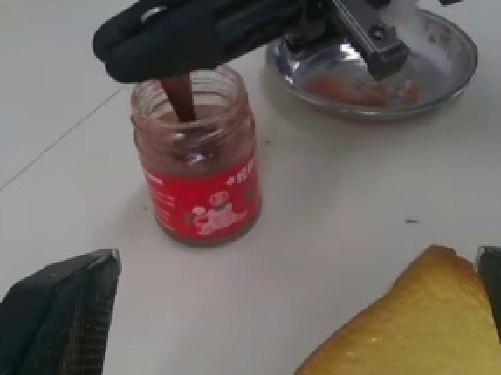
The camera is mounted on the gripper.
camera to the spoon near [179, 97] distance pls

Approx. 22cm.

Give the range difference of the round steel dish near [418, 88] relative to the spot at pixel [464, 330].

Approx. 15cm.

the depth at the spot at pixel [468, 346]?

Approx. 20cm.

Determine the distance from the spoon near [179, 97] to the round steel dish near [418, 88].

Approx. 19cm.

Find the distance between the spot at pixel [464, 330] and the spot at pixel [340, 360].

Approx. 5cm.

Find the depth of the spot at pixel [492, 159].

Approx. 30cm.

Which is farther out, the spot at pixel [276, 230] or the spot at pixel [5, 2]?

The spot at pixel [5, 2].

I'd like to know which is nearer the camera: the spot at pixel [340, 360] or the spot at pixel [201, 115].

The spot at pixel [340, 360].

